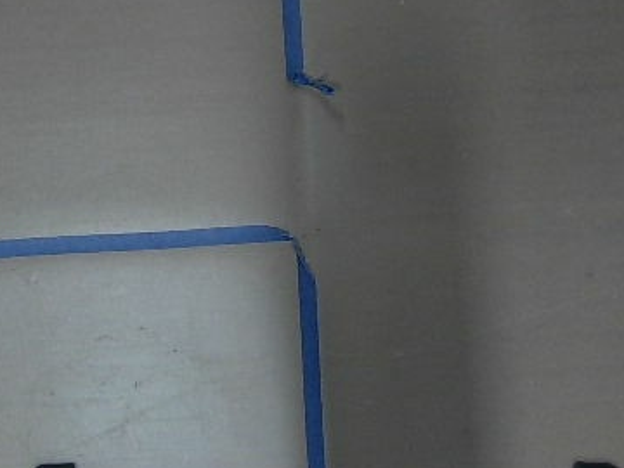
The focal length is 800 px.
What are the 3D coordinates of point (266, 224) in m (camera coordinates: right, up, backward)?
(-0.026, 0.005, -0.457)

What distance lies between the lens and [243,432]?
18.59 inches

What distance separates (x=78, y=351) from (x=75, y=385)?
0.068 feet

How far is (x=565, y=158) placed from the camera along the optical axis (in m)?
0.458

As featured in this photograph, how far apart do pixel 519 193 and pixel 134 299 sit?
0.227 m

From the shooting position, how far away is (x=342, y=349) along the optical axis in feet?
1.535

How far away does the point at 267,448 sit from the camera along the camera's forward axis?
1.554ft

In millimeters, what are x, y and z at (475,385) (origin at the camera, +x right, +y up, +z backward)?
(94, -87, -473)

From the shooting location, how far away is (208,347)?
1.525ft

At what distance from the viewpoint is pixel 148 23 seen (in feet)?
1.443

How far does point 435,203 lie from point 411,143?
0.037m

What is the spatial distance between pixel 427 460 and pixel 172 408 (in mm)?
151

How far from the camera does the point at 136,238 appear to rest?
17.93 inches

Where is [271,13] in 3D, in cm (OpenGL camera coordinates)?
(-2.3, 12.3, -44.2)

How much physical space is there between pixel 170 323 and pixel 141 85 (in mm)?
137

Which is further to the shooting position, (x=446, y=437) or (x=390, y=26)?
(x=446, y=437)

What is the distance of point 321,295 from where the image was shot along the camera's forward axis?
0.463 metres

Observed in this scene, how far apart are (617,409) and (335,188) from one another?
0.207 metres

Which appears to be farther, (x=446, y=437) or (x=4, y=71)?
(x=446, y=437)

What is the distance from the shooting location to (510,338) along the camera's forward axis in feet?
1.543
